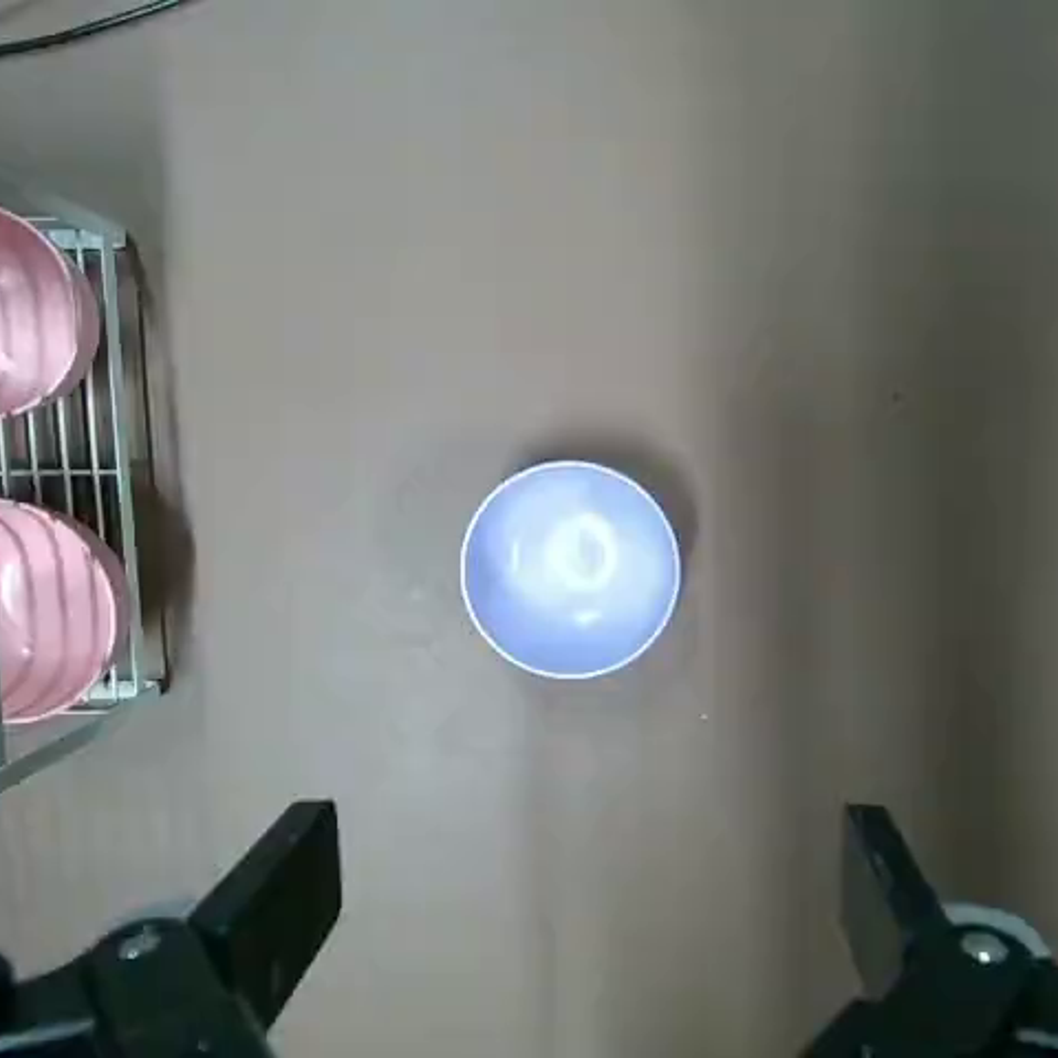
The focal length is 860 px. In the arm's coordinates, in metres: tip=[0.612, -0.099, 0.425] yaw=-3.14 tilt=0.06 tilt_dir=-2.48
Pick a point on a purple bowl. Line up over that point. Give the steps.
Purple bowl: pixel (571, 565)
Going straight down, the gripper lands at: (609, 562)
Gap right in the picture ≈ -0.025 m
Gap up in the picture ≈ -0.002 m
Picture right, in the arm's axes = (cos(yaw), sin(yaw)) = (cos(-3.14), sin(-3.14)) = (-1.000, -0.002)
Picture up, in the arm's axes = (-sin(yaw), cos(yaw)) = (0.002, -1.000)
Move = gap right × picture right + gap up × picture up = -0.025 × (-1.000, -0.002) + (-0.002) × (0.002, -1.000) = (0.025, 0.002) m
Target = tip + move = (0.612, -0.099) + (0.025, 0.002) = (0.637, -0.097) m
Distance to move = √(0.025² + 0.002²) = 0.025 m
Lined up already (within 0.02 m)? 0.025 ≥ 0.02, so no
